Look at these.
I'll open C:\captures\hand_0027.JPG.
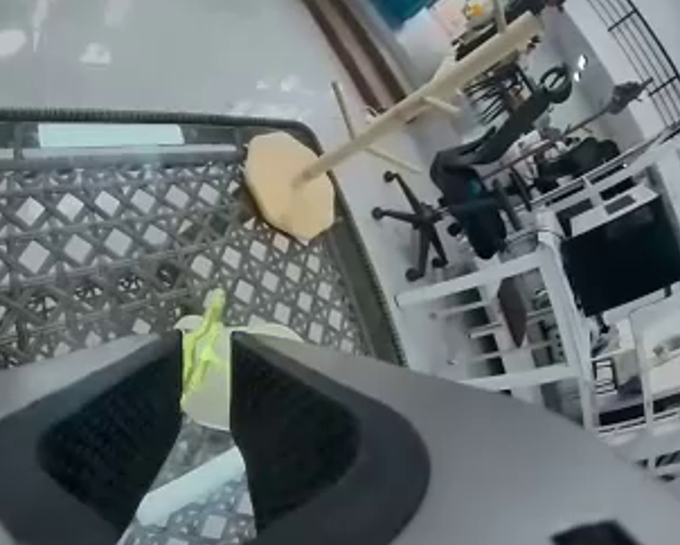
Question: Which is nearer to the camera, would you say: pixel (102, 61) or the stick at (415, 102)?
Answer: The stick at (415, 102).

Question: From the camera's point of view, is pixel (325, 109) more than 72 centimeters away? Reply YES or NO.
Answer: YES.

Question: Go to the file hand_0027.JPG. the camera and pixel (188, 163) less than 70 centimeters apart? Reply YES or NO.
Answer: YES.

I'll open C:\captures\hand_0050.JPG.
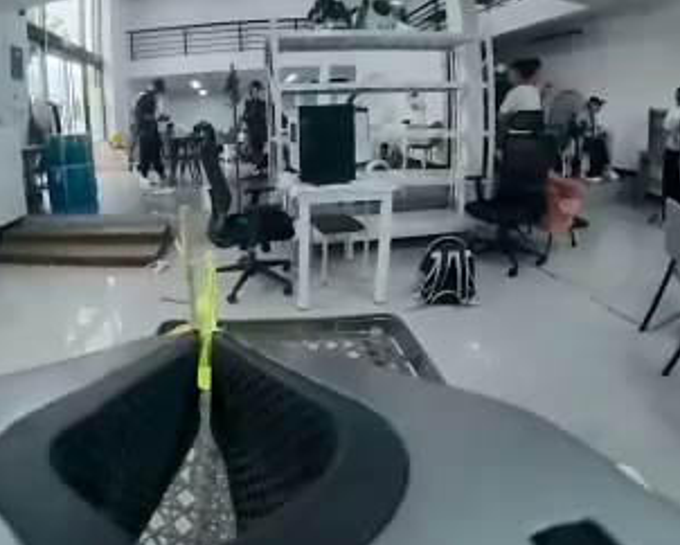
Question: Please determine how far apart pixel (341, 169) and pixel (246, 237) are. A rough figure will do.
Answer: Around 72 centimeters.

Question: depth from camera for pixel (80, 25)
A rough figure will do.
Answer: Around 291 centimeters.

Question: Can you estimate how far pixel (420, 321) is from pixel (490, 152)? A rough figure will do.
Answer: Around 174 centimeters.

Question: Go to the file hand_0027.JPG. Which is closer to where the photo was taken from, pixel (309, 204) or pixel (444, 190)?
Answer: Pixel (309, 204).

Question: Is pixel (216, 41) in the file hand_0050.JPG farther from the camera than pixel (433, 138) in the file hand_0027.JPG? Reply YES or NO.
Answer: YES.

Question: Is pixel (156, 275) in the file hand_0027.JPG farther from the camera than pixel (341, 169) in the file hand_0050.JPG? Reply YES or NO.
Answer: NO.

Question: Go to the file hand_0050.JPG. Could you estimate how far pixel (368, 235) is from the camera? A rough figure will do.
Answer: Around 240 centimeters.

